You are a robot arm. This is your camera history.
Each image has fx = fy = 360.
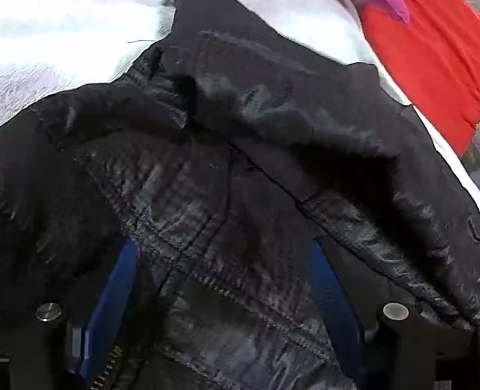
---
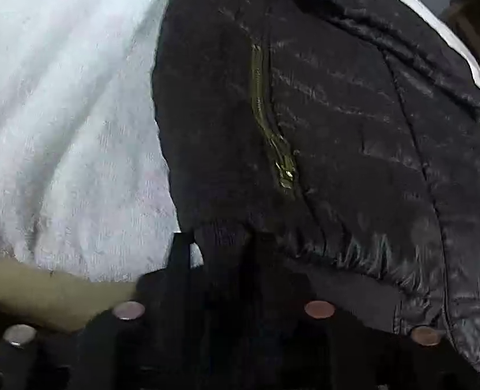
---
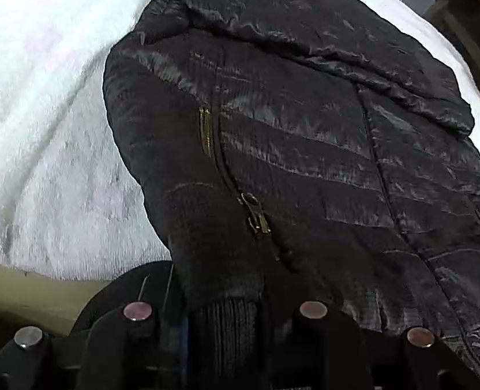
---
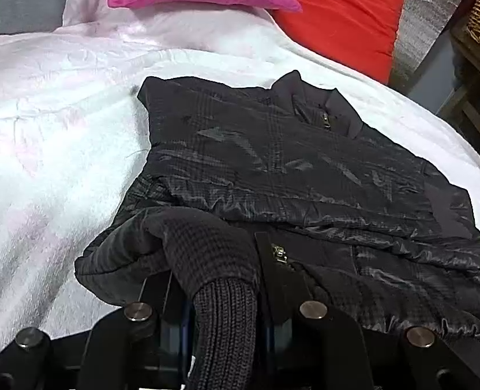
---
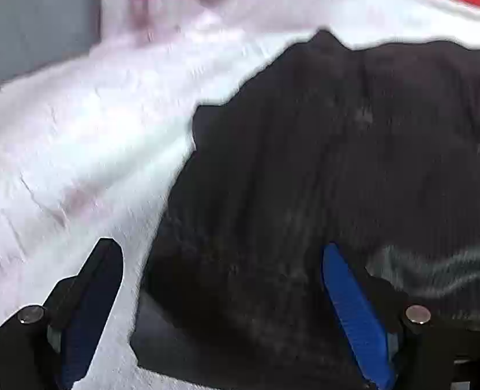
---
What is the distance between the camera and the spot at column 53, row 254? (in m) 0.184 m.
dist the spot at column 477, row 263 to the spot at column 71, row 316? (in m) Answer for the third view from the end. 0.337 m.
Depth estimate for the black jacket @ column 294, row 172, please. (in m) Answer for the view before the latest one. 0.404 m.
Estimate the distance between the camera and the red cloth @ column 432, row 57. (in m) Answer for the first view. 0.642 m.
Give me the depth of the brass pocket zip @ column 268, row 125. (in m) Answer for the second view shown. 0.208 m.
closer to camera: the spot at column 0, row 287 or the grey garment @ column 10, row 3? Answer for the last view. The spot at column 0, row 287.
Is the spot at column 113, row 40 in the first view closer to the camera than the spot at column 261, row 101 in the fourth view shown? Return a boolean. True
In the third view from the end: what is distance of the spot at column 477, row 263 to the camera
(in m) 0.282 m.
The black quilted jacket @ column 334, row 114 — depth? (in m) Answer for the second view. 0.252 m.
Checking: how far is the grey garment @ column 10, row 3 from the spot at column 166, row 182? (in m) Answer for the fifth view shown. 0.328 m.
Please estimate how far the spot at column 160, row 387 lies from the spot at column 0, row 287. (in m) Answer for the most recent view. 0.112 m.
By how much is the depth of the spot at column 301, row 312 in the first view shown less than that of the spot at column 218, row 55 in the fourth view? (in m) 0.438 m.
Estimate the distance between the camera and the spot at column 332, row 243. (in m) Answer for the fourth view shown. 0.352 m.
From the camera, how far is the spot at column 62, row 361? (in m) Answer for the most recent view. 0.066 m.
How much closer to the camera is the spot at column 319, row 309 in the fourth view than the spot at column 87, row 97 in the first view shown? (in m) 0.053 m.
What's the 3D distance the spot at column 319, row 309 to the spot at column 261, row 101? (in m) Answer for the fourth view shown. 0.442 m.
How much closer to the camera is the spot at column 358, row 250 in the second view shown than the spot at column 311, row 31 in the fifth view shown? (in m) 0.182 m.
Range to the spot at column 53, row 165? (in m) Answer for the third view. 0.203 m.
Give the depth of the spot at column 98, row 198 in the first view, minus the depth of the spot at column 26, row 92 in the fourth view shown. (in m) -0.224 m.
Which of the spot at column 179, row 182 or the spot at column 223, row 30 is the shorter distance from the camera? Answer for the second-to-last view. The spot at column 179, row 182.
